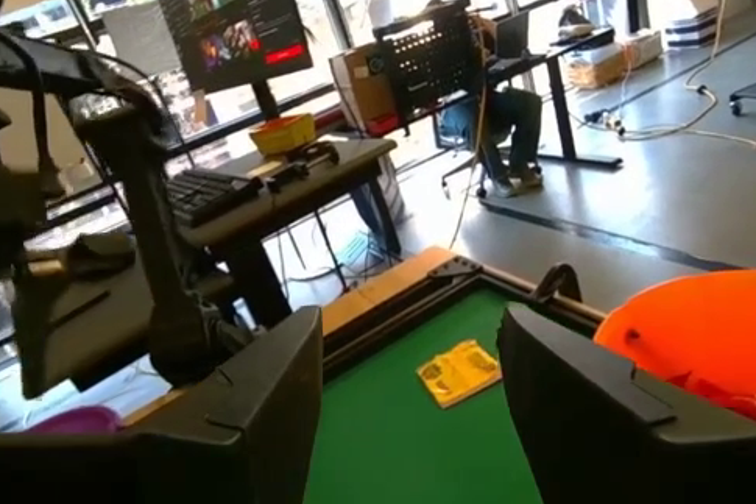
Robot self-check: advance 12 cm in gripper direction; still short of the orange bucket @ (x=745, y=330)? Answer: yep
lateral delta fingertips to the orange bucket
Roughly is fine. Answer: right: 26 cm
